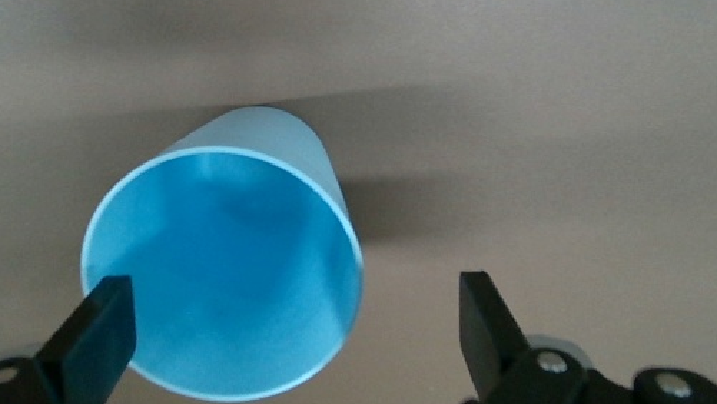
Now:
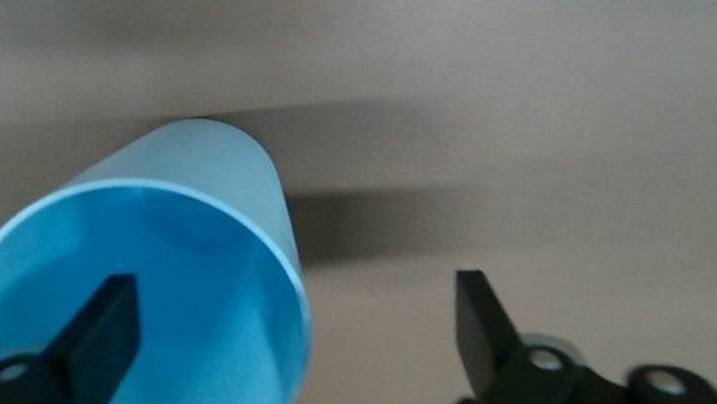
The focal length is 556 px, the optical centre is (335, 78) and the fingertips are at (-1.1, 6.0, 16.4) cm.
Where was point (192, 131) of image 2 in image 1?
[252, 117]
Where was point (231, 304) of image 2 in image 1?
[291, 266]
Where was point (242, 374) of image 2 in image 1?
[304, 318]
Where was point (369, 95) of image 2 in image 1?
[407, 82]
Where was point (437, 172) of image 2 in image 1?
[470, 150]
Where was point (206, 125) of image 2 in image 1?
[264, 112]
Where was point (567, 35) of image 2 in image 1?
[586, 22]
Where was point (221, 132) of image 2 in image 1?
[277, 118]
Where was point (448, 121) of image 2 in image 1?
[479, 103]
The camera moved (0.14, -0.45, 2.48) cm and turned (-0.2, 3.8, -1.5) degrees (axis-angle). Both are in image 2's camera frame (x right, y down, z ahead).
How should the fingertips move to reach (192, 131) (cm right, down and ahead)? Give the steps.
Match in image 1: (252, 117)
Lens distortion: small
Corrected for the turn = (252, 117) rotated by (0.2, -3.8, 1.5) degrees = (213, 113)
Disparity in x = 213 - 192 = 21 px
Pixels from centre = 213 - 335 = -122 px
Depth = (focal length · move right - pixels from centre · move ahead) / disparity = (556 · 0.14 - (-122) · 2.48) / 21 = (77.84 - (-302.56)) / 21 = 380.4 / 21 = 18.1 cm
Right of the camera = (x - centre x) · depth / focal length = (192 - 335) · 18.1 / 556 = -4.7 cm
Down from the camera = (y - centre y) · depth / focal length = (131 - 78) · 18.1 / 556 = 1.7 cm
Offset = (right, down, depth) - fingertips = (-4.7, 1.7, 18.1) - (-1.1, 6.0, 16.4) = (-3.6, -4.3, 1.7) cm
Is that point where the fingertips would close? no
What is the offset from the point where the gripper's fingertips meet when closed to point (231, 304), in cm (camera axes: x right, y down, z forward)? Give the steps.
Match in image 1: (291, 266)
Lens distortion: small
Corrected for the turn = (291, 266) rotated by (0.2, -3.8, 1.5) degrees = (249, 264)
Disparity in y = 264 - 304 = -40 px
Pixels from centre = 264 - 78 = 186 px
Depth = (focal length · move down - pixels from centre · move ahead) / disparity = (556 · (-0.45) - 186 · 2.48) / (-40) = (-250.2 - 461.28) / (-40) = -711.48 / (-40) = 17.8 cm
Right of the camera = (x - centre x) · depth / focal length = (231 - 335) · 17.8 / 556 = -3.3 cm
Down from the camera = (y - centre y) · depth / focal length = (304 - 78) · 17.8 / 556 = 7.2 cm
Offset = (right, down, depth) - fingertips = (-3.3, 7.2, 17.8) - (-1.1, 6.0, 16.4) = (-2.2, 1.2, 1.4) cm
Is that point where the fingertips would close? maybe
